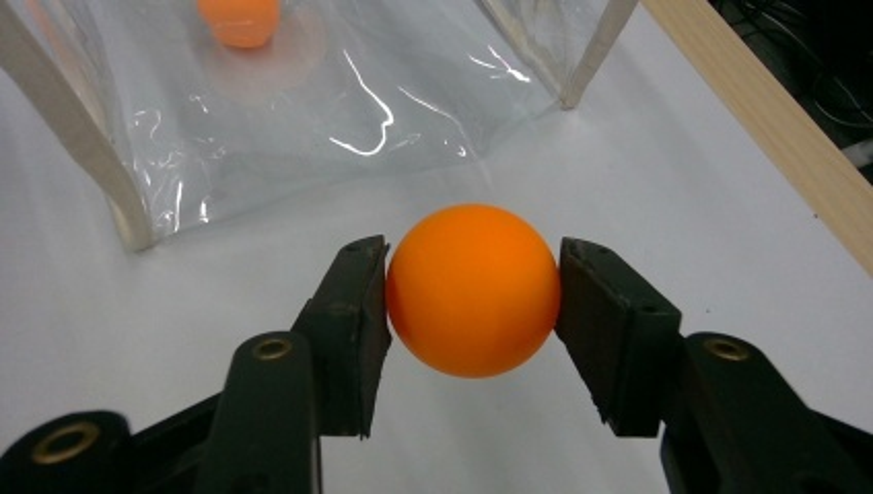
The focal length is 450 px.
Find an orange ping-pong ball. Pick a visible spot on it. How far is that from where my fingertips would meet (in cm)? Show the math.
Where the fingertips would meet: at (470, 272), depth ≈ 11.2 cm
Orange ping-pong ball: at (250, 29), depth ≈ 22.6 cm
Forward = object depth - fingertip depth = 22.6 - 11.2 = 11.4 cm
Right of the fingertips ≈ -10.3 cm
Down from the fingertips ≈ -11.7 cm
Total distance = √(forward² + right² + down²) = √(11.4² + (-10.3)² + (-11.7)²) = 19.3 cm
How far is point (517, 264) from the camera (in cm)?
8.1
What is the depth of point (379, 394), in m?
0.183
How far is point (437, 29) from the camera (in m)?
0.270
